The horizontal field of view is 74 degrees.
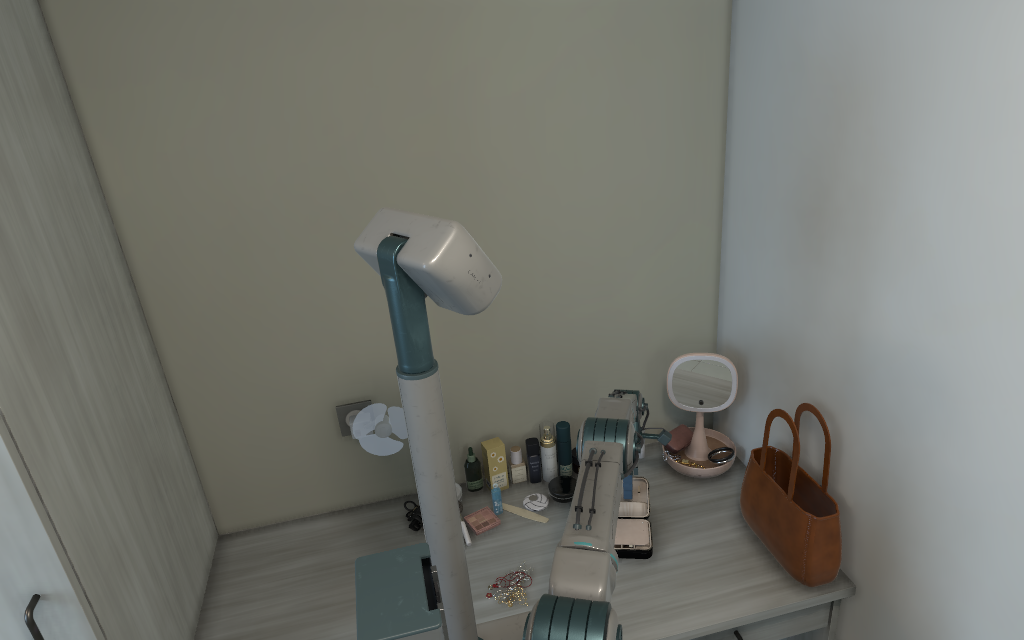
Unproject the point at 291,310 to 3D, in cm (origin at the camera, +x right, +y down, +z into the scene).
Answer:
(-48.5, -2.1, 150.1)

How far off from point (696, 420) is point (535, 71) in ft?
3.075

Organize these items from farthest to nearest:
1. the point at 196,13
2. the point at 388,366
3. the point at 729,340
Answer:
the point at 729,340
the point at 388,366
the point at 196,13

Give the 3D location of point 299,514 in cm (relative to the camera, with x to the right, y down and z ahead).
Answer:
(-53.3, 48.8, 170.9)

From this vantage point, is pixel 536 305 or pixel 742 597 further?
pixel 536 305

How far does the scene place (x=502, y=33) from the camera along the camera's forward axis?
137.7 cm

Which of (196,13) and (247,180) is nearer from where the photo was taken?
(196,13)

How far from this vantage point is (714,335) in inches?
70.26

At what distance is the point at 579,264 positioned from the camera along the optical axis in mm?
1616

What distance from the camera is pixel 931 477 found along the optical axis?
3.696 ft

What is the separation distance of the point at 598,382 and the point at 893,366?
735 millimetres

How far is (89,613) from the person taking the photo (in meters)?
1.004

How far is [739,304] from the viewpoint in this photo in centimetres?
164.6

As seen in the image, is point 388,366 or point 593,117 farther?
point 388,366

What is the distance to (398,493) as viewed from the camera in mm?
1752

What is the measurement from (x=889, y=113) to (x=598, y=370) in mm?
890

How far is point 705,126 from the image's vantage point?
155.3 centimetres

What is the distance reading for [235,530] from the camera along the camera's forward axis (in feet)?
5.530

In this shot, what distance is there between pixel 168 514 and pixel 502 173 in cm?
98.6

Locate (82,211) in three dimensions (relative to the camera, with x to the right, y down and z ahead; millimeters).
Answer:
(-767, -194, 1218)

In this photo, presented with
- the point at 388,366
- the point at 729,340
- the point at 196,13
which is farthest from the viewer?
the point at 729,340

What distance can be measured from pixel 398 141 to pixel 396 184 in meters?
0.089

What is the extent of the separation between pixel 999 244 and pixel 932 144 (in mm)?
182
